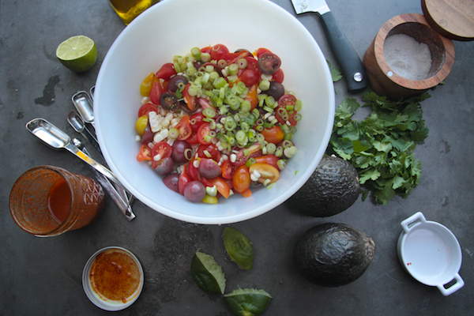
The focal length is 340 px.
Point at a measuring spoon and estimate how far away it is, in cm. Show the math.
Location: (65, 144)
Edges: (30, 121), (124, 188)
Apparent size = sqrt((124 - 30)^2 + (188 - 121)^2) = 115 px
True size: about 14.7 cm
Distance = focal length * true size / apparent size = 340 * 14.7 / 115 = 43.5 cm
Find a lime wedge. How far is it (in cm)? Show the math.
Location: (208, 273)
Edges: (194, 253), (220, 293)
Apparent size = sqrt((220 - 194)^2 + (293 - 253)^2) = 48 px
True size: about 5.7 cm
Distance = focal length * true size / apparent size = 340 * 5.7 / 48 = 40.4 cm
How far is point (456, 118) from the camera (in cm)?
45.8
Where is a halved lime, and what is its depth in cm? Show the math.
Location: (238, 248)
Edges: (227, 226), (250, 269)
Apparent size = sqrt((250 - 227)^2 + (269 - 226)^2) = 49 px
True size: about 6.1 cm
Distance = focal length * true size / apparent size = 340 * 6.1 / 49 = 42.3 cm
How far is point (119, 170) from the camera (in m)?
0.326
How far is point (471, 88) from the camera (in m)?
0.462
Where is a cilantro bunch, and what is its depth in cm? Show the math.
Location: (381, 144)
Edges: (367, 92), (394, 195)
Apparent size = sqrt((394 - 367)^2 + (195 - 92)^2) = 106 px
True size: about 13.4 cm
Distance = focal length * true size / apparent size = 340 * 13.4 / 106 = 43.0 cm
